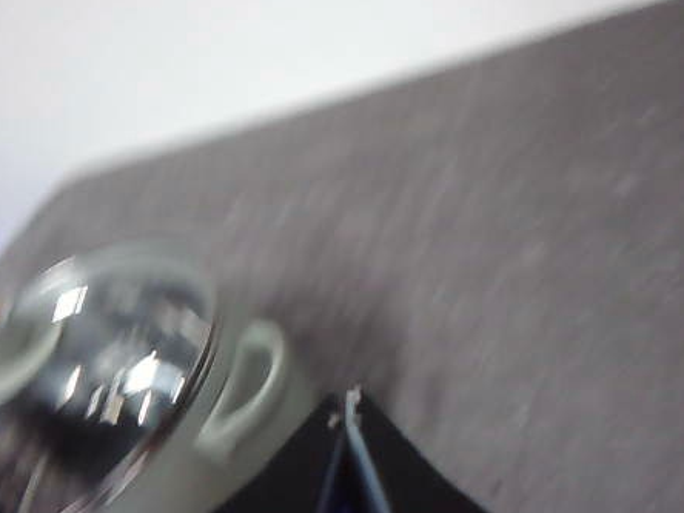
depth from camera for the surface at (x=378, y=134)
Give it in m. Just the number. 0.73
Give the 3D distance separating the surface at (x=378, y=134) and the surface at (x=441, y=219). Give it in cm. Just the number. 19
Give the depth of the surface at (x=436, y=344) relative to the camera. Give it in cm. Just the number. 48
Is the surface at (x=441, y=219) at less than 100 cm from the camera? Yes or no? yes
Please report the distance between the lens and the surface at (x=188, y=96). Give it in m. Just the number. 0.94
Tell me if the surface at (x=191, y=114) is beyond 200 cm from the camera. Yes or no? no
